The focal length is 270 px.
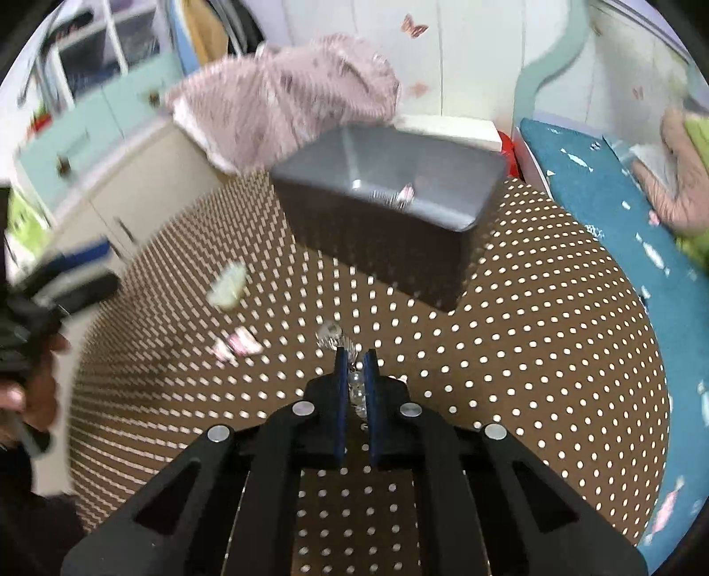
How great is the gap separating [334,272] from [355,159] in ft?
0.37

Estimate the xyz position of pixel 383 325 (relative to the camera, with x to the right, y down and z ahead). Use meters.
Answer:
(0.018, 0.022, 0.165)

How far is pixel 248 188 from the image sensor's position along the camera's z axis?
0.985 ft

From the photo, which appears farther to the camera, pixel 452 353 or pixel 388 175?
pixel 388 175

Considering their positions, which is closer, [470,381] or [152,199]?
[470,381]

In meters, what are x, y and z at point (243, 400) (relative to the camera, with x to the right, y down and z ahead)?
(-0.067, 0.068, 0.147)

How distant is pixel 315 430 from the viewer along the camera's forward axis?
72 millimetres

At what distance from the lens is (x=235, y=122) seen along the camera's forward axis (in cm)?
68.8

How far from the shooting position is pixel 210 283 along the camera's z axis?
212 mm

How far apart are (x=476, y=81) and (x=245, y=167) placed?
3.700 feet

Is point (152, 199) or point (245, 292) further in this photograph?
point (152, 199)

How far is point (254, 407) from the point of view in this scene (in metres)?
0.14

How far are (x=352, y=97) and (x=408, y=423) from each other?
40.76 inches

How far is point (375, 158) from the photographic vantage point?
22.0 centimetres

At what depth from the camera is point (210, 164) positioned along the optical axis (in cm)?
91.5

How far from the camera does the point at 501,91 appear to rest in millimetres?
925

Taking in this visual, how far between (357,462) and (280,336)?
9.2cm
